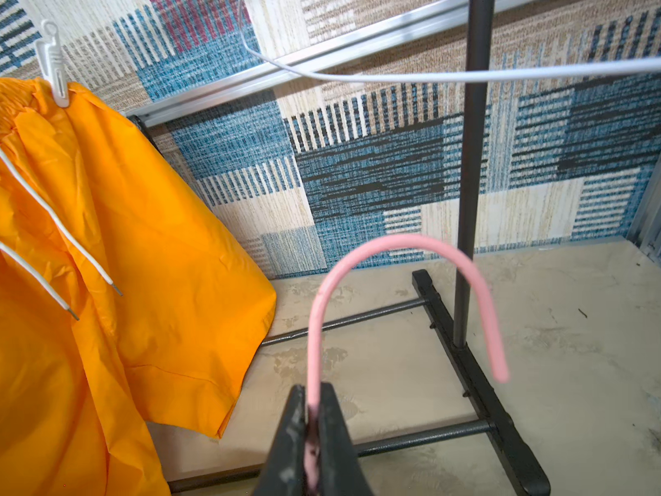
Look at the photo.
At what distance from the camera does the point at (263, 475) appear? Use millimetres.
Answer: 60 mm
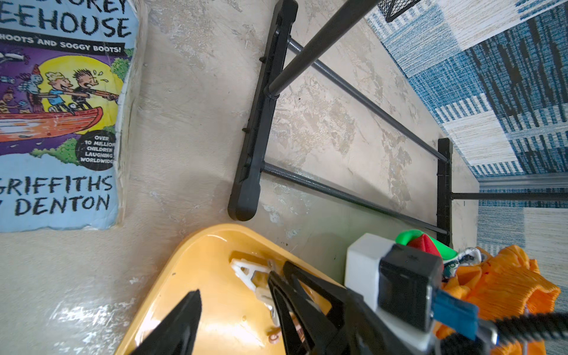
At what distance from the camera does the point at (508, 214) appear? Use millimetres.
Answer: 691 mm
